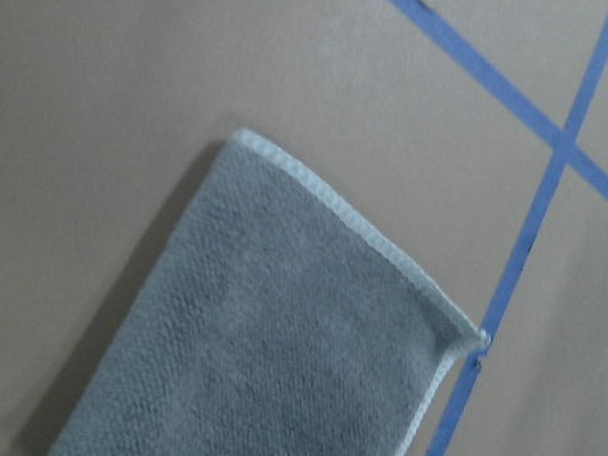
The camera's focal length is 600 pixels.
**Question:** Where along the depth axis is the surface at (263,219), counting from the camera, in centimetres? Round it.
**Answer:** 20 cm

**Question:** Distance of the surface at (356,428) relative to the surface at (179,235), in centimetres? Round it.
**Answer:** 10 cm

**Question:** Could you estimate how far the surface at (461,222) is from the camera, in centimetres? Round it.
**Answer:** 25 cm

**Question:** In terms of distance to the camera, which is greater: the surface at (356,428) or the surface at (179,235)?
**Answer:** the surface at (356,428)

